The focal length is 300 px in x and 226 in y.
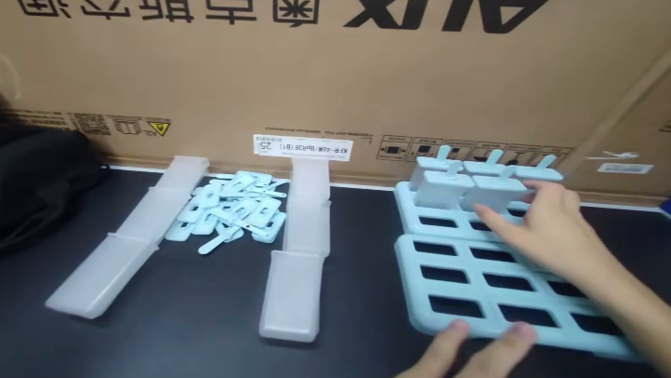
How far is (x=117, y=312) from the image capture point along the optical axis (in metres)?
0.294

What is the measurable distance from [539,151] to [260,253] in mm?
412

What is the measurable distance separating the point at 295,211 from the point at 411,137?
20.7cm

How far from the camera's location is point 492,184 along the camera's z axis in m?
0.400

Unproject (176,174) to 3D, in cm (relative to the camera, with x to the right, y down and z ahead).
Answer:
(-23.1, -2.6, 40.6)

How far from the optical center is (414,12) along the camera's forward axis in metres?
0.277

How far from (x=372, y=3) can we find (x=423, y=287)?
379 millimetres

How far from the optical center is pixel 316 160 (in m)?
0.427

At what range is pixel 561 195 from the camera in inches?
14.57

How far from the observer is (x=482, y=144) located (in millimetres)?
429

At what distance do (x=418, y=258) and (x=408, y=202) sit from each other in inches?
4.35

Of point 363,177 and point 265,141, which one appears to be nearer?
point 265,141

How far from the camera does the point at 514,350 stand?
0.828 feet

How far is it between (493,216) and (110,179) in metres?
0.536

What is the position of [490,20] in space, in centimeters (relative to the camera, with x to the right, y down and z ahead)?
(15.8, -22.6, 28.5)

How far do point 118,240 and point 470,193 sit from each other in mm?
438

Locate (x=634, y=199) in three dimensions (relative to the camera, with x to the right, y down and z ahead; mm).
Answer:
(472, 11, 562)

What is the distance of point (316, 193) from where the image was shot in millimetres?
392

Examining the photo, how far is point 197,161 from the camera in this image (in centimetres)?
43.5
